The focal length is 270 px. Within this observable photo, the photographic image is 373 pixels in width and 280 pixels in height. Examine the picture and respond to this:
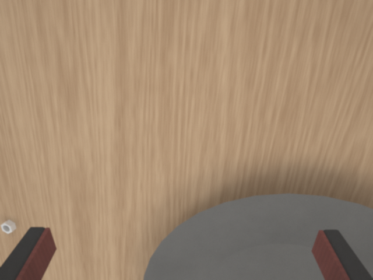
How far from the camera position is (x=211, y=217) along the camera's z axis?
6.83 inches

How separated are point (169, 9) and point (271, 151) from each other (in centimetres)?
10.1

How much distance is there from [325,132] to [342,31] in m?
0.053

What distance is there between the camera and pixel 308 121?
155 millimetres

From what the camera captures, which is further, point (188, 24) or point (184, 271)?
point (184, 271)

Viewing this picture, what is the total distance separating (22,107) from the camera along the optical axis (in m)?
0.191

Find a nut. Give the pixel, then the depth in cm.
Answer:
(8, 226), 23.0 cm

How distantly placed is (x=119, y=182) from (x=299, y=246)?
131mm

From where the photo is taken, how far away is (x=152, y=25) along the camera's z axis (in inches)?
6.05

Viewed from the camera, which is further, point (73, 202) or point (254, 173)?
point (73, 202)

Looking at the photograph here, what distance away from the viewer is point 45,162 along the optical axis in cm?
20.4

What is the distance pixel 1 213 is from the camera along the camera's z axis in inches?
9.20

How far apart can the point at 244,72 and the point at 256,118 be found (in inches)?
1.10

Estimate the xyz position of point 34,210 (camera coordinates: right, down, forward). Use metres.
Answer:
(-0.125, 0.058, 0.224)

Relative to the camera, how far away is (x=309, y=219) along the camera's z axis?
0.535 ft

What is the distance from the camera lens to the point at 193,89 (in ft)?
0.532

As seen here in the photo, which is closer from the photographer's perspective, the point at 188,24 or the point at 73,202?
the point at 188,24

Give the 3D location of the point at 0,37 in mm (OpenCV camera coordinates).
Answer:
(-120, -66, 175)
